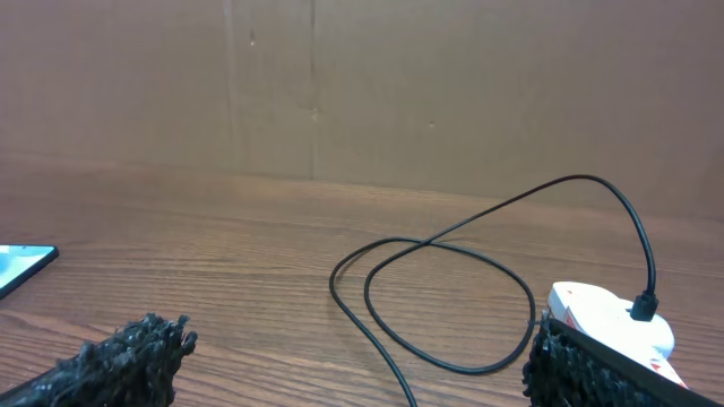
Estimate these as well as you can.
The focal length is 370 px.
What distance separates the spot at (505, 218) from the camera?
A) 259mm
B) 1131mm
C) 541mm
C) 541mm

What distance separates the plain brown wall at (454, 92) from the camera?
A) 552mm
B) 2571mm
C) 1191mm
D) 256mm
A) 552mm

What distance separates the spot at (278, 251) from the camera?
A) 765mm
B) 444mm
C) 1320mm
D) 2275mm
B) 444mm

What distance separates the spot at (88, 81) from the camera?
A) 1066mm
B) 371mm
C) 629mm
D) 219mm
C) 629mm

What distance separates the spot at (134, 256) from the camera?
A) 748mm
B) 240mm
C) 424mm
C) 424mm

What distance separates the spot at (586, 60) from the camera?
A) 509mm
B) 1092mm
A) 509mm

